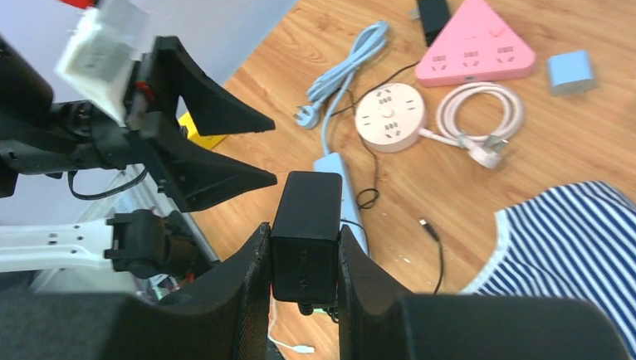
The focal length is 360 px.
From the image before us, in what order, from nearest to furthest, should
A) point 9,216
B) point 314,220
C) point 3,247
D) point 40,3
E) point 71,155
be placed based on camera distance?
point 314,220 → point 71,155 → point 3,247 → point 40,3 → point 9,216

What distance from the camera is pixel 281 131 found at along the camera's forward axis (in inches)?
24.83

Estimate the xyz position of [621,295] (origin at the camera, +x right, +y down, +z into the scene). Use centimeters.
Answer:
(28.9, 11.0, 33.2)

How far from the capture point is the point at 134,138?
0.839 ft

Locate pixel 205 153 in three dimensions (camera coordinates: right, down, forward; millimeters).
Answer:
(-87, -21, 277)

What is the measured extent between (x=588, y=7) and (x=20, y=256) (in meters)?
0.796

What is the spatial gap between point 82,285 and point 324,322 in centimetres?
47.5

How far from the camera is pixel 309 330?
0.481 meters

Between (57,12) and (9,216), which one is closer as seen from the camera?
(57,12)

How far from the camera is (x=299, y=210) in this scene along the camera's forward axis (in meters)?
0.139

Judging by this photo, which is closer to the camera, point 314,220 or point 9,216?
point 314,220

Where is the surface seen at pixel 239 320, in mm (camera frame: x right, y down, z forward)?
(-17, 30, 75)

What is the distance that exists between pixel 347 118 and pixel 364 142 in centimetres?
5.7

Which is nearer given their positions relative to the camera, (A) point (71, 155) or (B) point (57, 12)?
(A) point (71, 155)

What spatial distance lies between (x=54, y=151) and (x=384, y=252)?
0.372m

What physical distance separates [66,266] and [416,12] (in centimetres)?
64.4

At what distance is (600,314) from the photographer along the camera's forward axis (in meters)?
0.033

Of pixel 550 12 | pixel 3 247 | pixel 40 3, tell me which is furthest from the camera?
pixel 40 3

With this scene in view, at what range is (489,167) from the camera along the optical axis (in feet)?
1.416

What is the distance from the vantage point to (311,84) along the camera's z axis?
638 millimetres

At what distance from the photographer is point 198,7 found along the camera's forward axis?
2.243 ft

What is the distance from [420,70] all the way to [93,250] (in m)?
0.512

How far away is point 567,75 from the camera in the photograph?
1.394 ft
